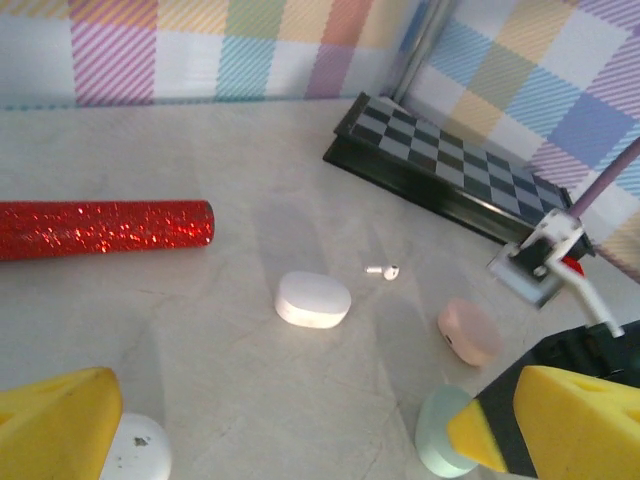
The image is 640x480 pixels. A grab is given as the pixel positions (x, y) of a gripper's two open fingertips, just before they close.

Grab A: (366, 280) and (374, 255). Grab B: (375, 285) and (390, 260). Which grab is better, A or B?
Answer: B

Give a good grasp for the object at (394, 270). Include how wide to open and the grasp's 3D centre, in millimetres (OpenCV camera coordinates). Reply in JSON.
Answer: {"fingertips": [[385, 288], [390, 263]], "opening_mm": 39, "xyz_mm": [71, 33, 382]}

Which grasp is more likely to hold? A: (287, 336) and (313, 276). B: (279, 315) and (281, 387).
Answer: A

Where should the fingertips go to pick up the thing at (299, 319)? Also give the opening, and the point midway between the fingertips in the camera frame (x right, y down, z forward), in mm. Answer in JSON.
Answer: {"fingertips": [[265, 288], [349, 310]], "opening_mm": 73, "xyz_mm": [-5, 48, 323]}

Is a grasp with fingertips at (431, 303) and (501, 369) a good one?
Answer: Yes

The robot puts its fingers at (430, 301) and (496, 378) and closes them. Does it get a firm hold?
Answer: Yes

